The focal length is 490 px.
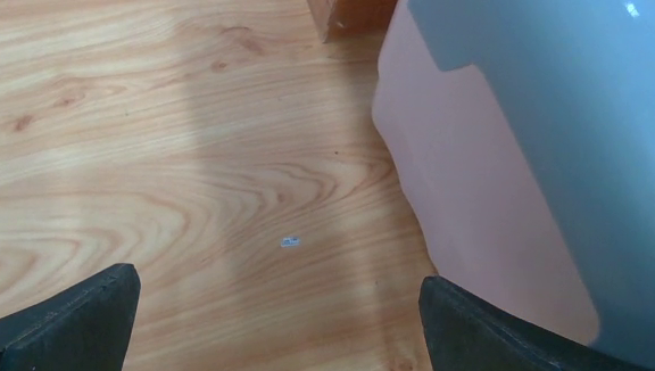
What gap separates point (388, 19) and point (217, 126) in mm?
101

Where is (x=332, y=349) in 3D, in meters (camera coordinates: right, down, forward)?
(0.002, 0.072, 0.211)

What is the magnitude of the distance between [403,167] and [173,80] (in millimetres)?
118

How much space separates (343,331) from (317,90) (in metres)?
0.118

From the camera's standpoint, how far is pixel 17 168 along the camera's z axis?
0.210 m

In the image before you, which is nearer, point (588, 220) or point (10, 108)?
point (588, 220)

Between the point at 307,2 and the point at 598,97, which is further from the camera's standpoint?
the point at 307,2

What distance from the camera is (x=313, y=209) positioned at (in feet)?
0.753

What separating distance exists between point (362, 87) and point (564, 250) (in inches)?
6.17

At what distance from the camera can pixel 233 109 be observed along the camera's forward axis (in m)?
0.238

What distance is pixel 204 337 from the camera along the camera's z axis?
202 mm

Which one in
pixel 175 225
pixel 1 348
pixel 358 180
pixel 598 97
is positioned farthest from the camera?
pixel 358 180

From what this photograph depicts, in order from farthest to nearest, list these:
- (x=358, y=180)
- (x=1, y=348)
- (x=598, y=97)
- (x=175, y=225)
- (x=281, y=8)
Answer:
1. (x=281, y=8)
2. (x=358, y=180)
3. (x=175, y=225)
4. (x=598, y=97)
5. (x=1, y=348)

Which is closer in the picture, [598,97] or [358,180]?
[598,97]

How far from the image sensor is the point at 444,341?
13.1 cm

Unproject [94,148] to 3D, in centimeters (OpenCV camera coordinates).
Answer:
(-10.8, -1.7, 22.0)

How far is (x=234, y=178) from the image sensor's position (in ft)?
0.747

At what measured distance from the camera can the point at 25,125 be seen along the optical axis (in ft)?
0.712

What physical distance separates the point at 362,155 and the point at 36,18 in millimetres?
174

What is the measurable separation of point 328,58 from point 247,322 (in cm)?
13.7

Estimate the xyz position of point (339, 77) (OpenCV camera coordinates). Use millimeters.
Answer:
(5, -54, 254)

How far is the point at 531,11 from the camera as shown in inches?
4.21

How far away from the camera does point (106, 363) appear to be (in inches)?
4.65
